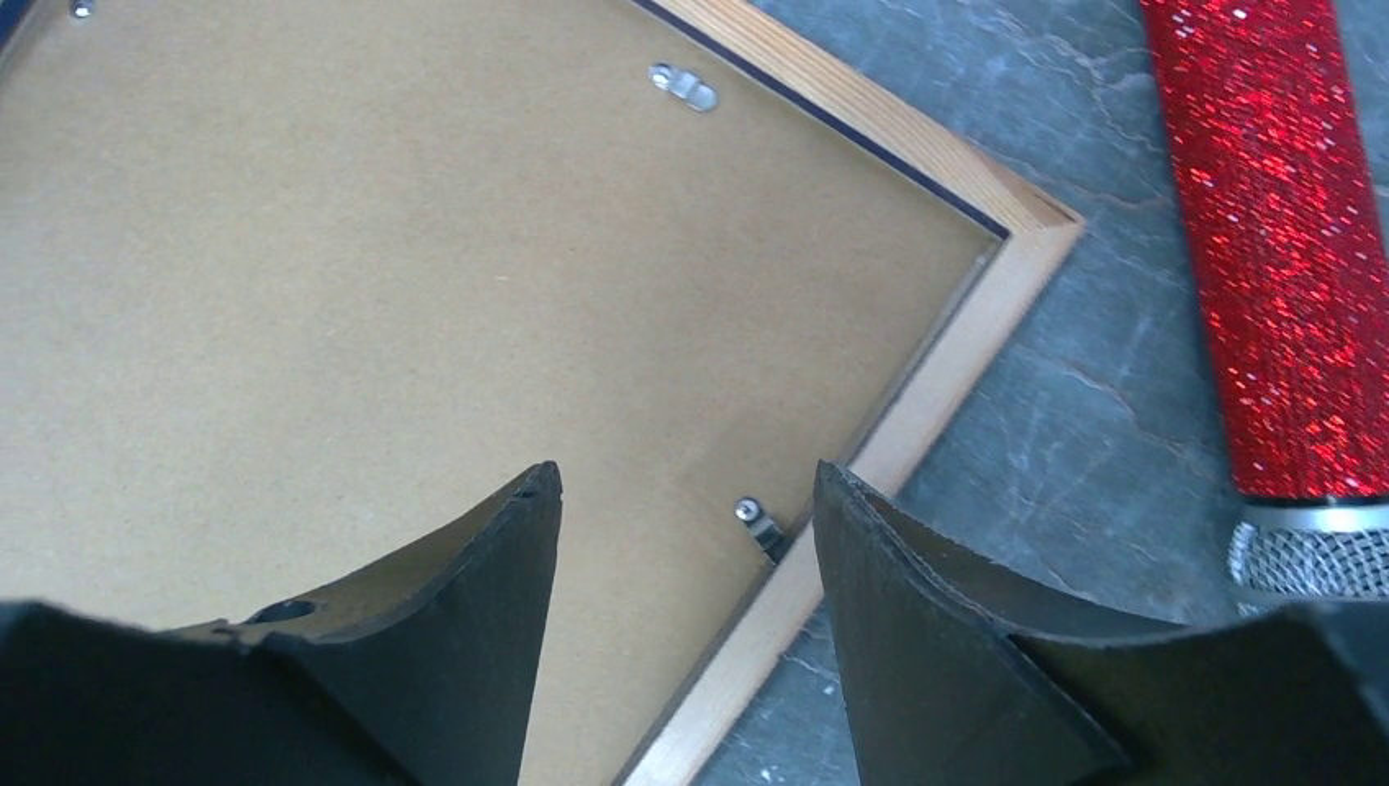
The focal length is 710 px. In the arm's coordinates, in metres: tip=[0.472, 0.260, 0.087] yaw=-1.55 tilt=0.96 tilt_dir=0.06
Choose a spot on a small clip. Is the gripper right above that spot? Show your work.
Small clip: at (755, 519)
Where the gripper would land: (699, 468)
Offset right in the picture ≈ 0.017 m
Offset up in the picture ≈ -0.015 m
Picture right, in the arm's axes = (cos(yaw), sin(yaw)) = (cos(-1.55), sin(-1.55)) = (0.021, -1.000)
Picture up, in the arm's axes = (-sin(yaw), cos(yaw)) = (1.000, 0.021)
Move = offset right · picture right + offset up · picture up = 0.017 · (0.021, -1.000) + (-0.015) · (1.000, 0.021) = (-0.015, -0.017) m
New position = tip + move = (0.472, 0.260) + (-0.015, -0.017) = (0.457, 0.243) m
Length of the move = √((-0.015)² + (-0.017)²) = 0.023 m
Lined up (within 0.02 m)? 0.023 ≥ 0.02, so no
